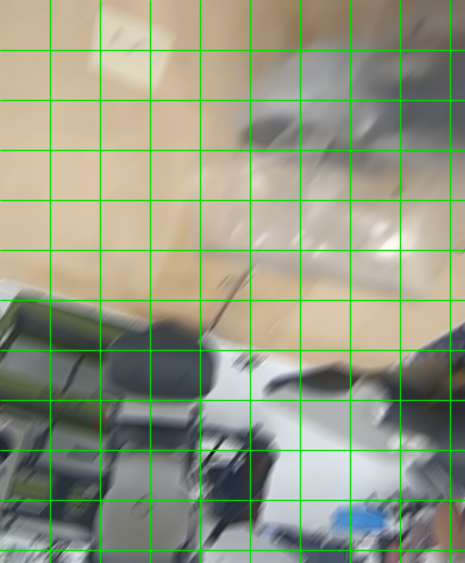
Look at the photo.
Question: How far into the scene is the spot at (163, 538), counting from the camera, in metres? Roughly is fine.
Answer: Approx. 0.21 meters.

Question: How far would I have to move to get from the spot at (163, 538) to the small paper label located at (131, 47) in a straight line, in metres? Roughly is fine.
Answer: Approx. 0.22 meters.

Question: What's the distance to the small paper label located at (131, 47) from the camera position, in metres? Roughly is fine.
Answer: Approx. 0.11 meters.

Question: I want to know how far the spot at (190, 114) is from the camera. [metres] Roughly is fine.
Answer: Approx. 0.12 meters.

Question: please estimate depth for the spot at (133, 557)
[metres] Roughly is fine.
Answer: Approx. 0.20 meters.

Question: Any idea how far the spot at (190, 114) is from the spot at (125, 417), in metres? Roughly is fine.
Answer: Approx. 0.17 meters.

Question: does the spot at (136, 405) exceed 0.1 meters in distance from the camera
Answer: Yes.

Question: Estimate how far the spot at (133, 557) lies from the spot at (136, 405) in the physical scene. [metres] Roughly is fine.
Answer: Approx. 0.07 meters.

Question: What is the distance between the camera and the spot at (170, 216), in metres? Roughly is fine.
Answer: Approx. 0.16 meters.

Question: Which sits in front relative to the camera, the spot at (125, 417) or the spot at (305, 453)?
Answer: The spot at (125, 417).

